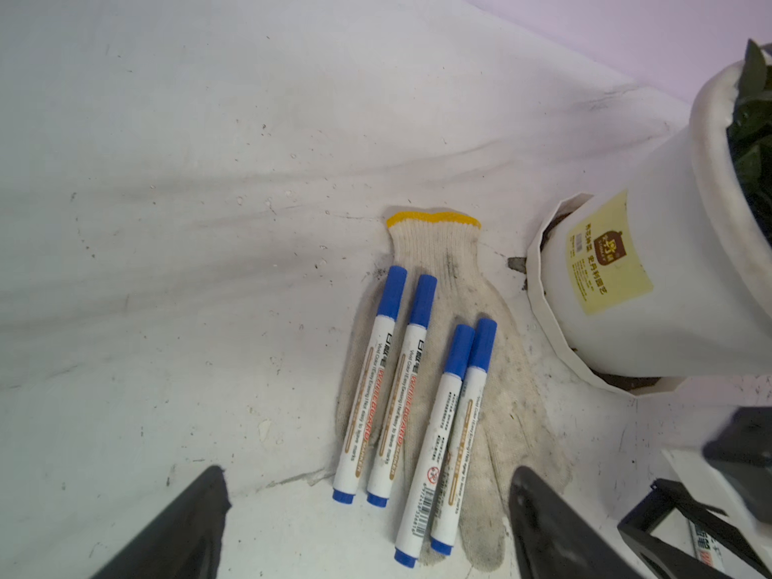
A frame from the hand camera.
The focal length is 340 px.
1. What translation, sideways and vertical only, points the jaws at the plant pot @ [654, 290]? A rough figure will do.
16 cm to the right, then 1 cm up
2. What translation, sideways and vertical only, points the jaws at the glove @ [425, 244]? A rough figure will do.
4 cm to the right, then 1 cm up
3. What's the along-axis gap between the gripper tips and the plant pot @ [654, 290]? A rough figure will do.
10 cm
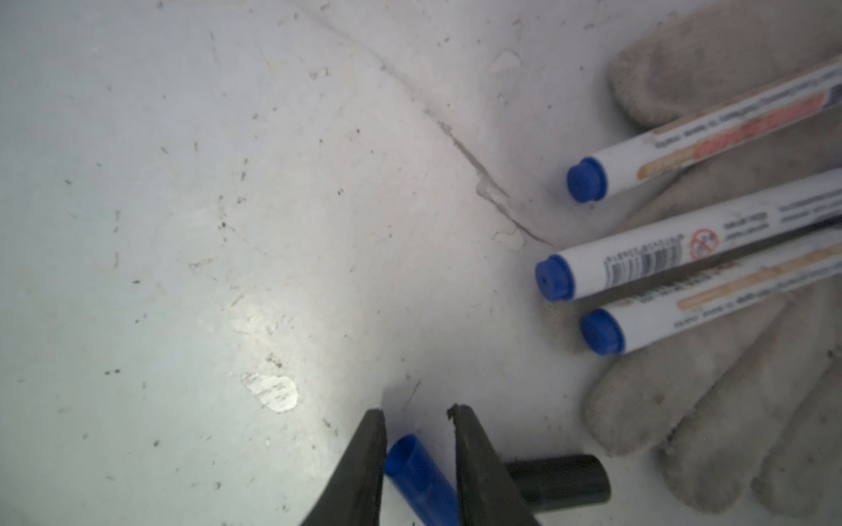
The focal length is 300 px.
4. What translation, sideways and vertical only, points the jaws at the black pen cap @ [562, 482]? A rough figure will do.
5 cm to the right, then 2 cm down
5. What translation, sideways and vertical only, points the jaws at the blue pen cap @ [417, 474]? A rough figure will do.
0 cm to the right, then 1 cm down
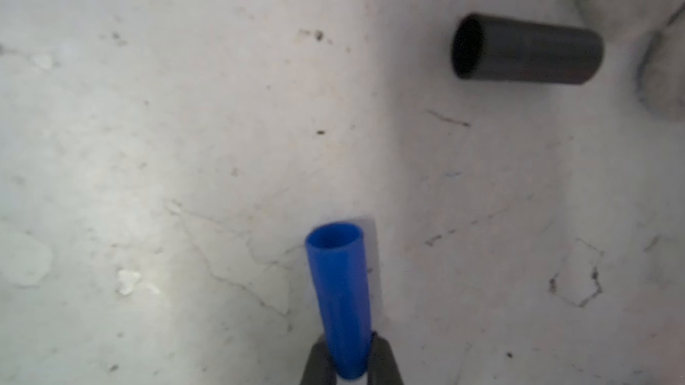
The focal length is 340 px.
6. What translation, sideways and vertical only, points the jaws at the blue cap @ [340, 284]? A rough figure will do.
0 cm to the left, then 3 cm up
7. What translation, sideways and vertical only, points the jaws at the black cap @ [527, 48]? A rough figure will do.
4 cm to the right, then 7 cm up
